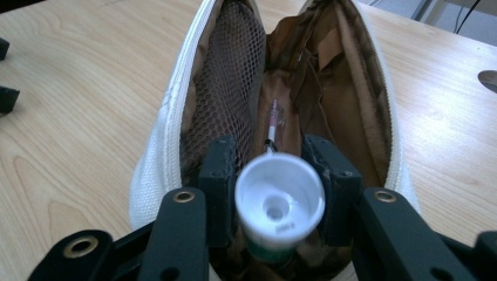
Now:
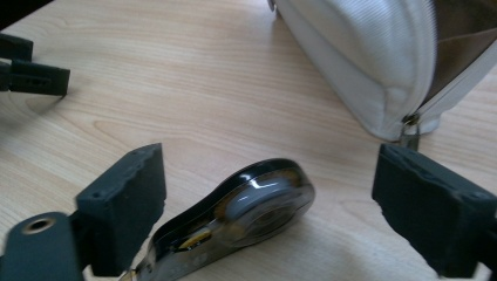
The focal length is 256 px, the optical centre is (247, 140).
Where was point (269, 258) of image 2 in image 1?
out of view
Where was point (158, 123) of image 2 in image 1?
[68, 182]
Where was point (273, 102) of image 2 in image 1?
hidden
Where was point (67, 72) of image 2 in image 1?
[17, 92]
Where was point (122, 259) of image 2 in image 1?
on the gripper
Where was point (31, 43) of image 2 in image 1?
[7, 44]
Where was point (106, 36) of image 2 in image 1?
[83, 56]
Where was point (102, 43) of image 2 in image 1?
[75, 64]
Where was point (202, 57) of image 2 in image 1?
[149, 117]
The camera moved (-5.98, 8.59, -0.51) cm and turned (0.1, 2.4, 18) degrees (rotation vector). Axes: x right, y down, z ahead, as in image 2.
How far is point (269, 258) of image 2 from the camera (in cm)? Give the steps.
Match in image 1: out of view, so can't triangulate
Depth by eye ≈ 12.3 cm
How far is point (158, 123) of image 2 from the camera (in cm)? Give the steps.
Match in image 1: (68, 182)
Lens distortion: small
Without the rotation = (68, 182) rotated by (-0.1, -2.4, -18) degrees = (74, 240)
Disparity in y = 240 − 123 = 117 px
Pixels from centre = 240 − 140 = 100 px
Depth = (focal length × move down − pixels from centre × move ahead) ÷ disparity = (256 × 8.59 − 100 × (-0.51)) ÷ 117 = (2199.04 − (-51)) ÷ 117 = 2250.04 ÷ 117 = 19.2 cm
